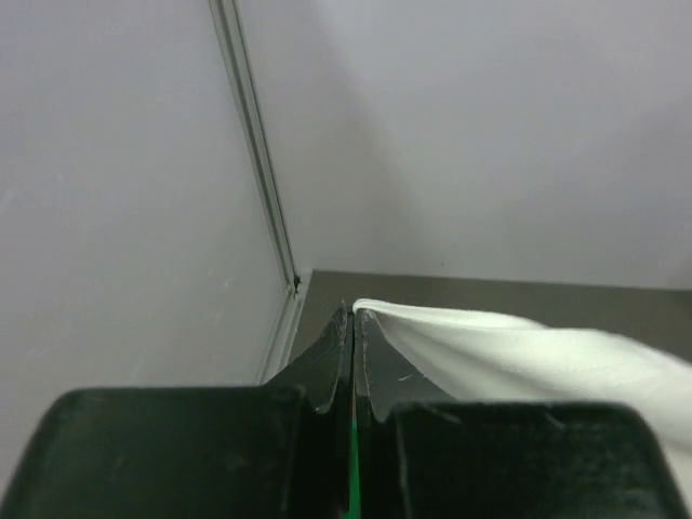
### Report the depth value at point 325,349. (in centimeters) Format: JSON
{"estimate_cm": 10.1}

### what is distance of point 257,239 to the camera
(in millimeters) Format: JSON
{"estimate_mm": 811}

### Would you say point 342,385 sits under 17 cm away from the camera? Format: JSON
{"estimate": true}

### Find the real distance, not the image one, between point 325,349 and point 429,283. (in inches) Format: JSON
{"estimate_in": 33.2}

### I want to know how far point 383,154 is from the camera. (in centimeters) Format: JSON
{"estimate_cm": 74.9}

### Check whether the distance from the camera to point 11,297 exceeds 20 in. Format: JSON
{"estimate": false}

